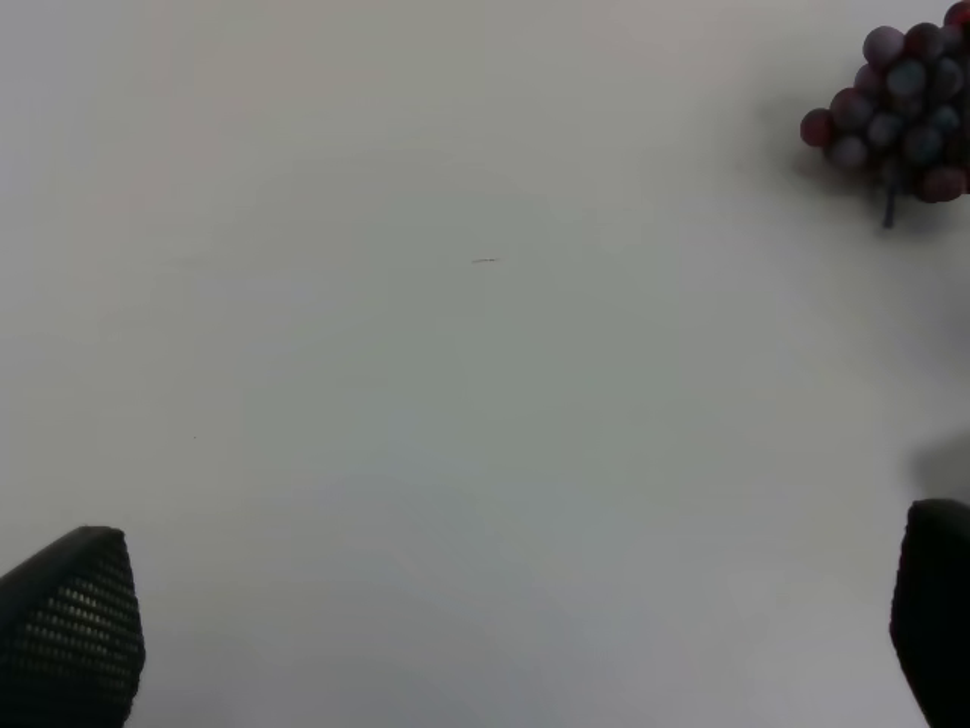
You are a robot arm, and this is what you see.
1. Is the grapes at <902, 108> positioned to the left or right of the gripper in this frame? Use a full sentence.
To grasp the grapes at <902, 108>, the jaws have to slide right.
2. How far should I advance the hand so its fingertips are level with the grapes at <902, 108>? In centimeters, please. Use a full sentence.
Depth-wise, along the approach, the grapes at <902, 108> lie in front of the fingers by 35 cm.
